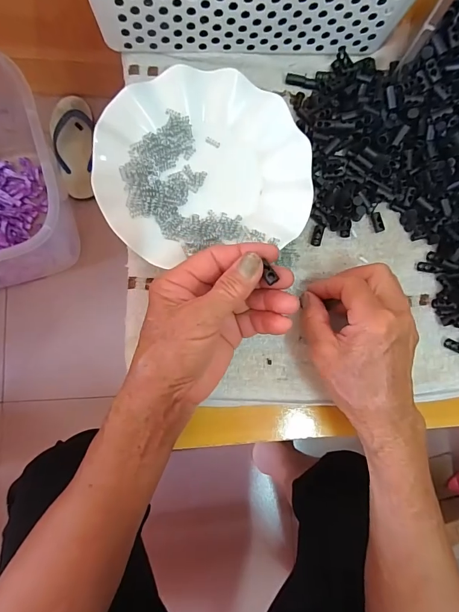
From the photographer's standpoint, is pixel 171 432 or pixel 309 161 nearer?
pixel 171 432

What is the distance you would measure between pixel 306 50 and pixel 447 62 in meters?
0.125

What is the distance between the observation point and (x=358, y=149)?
34.0 cm

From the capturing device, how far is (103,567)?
0.865 feet

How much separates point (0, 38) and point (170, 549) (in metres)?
1.048

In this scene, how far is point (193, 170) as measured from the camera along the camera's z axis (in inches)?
12.96

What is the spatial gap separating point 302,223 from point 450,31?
7.41 inches

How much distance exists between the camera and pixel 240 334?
283 millimetres

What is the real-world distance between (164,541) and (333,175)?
792mm

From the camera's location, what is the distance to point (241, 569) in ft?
2.495

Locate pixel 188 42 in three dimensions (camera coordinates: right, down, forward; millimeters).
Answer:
(-38, -240, 330)

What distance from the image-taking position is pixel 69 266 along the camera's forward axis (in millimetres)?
787

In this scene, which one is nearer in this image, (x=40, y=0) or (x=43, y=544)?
(x=43, y=544)

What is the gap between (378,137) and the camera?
0.326 metres

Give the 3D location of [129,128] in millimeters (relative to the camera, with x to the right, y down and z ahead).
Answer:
(-87, -154, 314)

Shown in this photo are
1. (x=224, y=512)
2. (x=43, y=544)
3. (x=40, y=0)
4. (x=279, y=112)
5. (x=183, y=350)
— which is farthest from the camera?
(x=224, y=512)

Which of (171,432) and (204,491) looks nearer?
(171,432)

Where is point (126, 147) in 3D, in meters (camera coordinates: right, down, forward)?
(-0.089, -0.137, 0.313)

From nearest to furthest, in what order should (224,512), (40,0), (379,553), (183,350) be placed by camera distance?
(183,350), (379,553), (40,0), (224,512)

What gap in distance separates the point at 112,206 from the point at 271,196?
5.47 inches

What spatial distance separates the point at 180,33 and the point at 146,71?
0.045 meters

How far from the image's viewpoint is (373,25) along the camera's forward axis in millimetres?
326

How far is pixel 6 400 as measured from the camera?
0.747 meters
